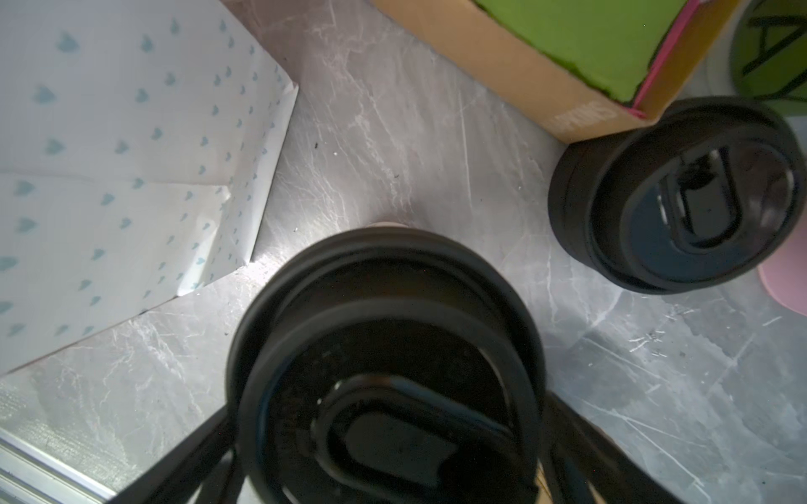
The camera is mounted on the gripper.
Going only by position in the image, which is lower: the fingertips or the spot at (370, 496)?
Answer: the spot at (370, 496)
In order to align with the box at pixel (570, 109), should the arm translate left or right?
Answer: right
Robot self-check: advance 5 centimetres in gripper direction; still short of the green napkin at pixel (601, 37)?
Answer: yes
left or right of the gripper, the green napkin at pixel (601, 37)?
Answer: right
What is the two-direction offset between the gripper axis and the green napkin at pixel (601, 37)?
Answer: right 3.4 inches / up 4.3 inches
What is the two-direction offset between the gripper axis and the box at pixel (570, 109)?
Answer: right 3.2 inches / up 3.2 inches
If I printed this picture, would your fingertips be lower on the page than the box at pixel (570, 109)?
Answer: yes
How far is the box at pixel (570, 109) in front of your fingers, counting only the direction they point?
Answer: 3.2 inches
